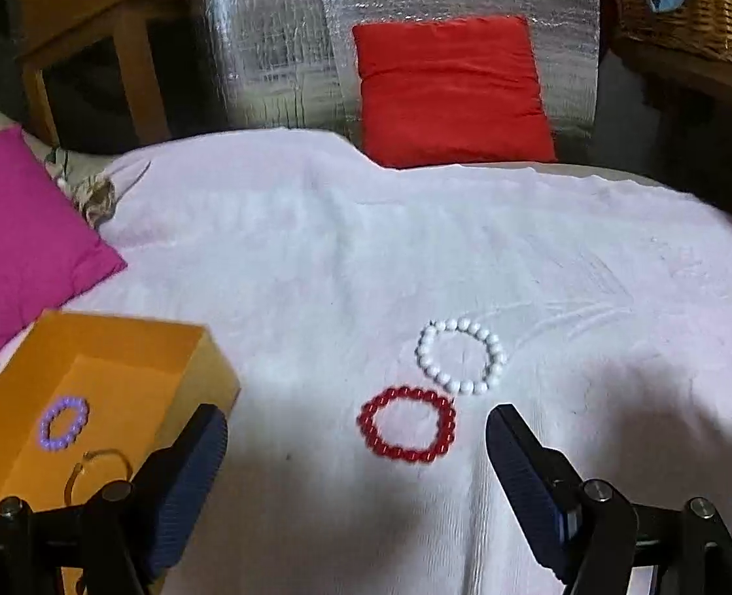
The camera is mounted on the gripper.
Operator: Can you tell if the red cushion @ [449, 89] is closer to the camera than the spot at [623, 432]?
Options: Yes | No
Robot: No
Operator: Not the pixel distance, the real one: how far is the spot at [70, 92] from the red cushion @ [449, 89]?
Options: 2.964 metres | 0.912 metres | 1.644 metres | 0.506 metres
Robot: 0.912 metres
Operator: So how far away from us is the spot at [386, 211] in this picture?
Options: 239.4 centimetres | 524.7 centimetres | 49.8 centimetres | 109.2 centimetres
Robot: 49.8 centimetres
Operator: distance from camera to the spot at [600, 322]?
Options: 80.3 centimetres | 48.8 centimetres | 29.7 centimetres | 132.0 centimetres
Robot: 29.7 centimetres
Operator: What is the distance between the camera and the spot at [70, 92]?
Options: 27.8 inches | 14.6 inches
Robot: 27.8 inches
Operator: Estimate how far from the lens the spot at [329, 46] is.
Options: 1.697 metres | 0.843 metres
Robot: 0.843 metres
